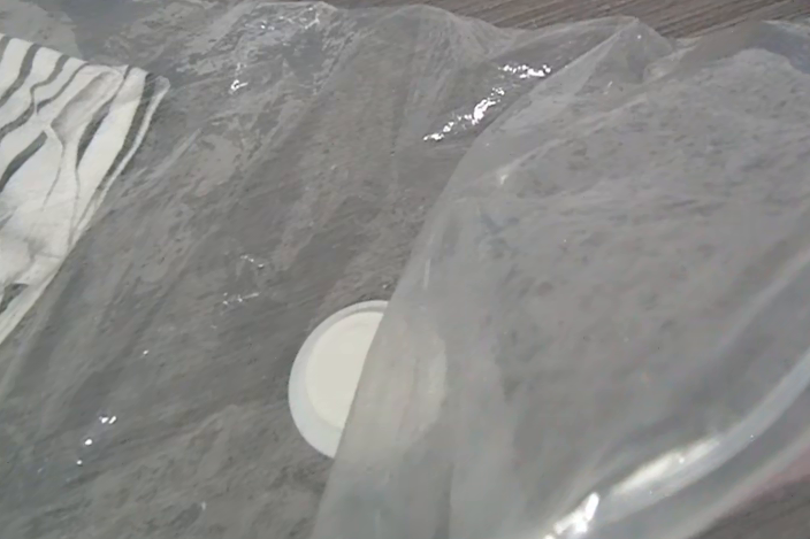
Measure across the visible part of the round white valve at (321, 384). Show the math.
Actual span ≈ 4.6 cm
Opposite edges: (303, 438), (349, 306)
Apparent span = sqrt((349 - 303)^2 + (438 - 306)^2) = 140 px
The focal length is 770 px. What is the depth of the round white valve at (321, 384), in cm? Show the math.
Depth = focal length * actual span / apparent span = 770 * 4.6 / 140 = 25.3 cm
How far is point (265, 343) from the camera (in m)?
0.281
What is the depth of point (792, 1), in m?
0.367
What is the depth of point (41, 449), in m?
0.266
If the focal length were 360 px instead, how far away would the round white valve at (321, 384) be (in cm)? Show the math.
Depth = focal length * actual span / apparent span = 360 * 4.6 / 140 = 11.8 cm
